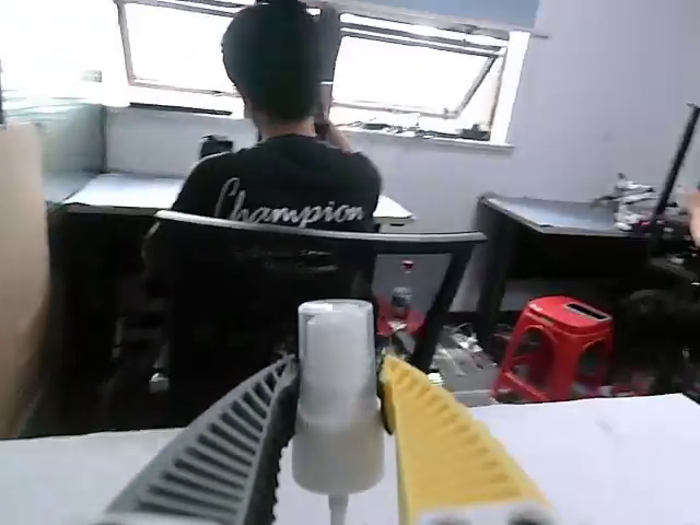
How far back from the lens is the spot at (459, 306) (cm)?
The spot at (459, 306) has a depth from the camera of 239 cm.
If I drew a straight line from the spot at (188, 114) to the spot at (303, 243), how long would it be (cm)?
A straight line from the spot at (188, 114) to the spot at (303, 243) would be 146 cm long.
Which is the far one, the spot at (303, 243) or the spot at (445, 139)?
Of the spot at (303, 243) and the spot at (445, 139), the camera is farther from the spot at (445, 139).
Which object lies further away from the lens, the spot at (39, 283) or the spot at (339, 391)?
Of the spot at (39, 283) and the spot at (339, 391), the more distant from the viewpoint is the spot at (39, 283).
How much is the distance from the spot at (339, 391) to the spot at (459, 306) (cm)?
Taking depth into account, the spot at (339, 391) and the spot at (459, 306) are 233 cm apart.
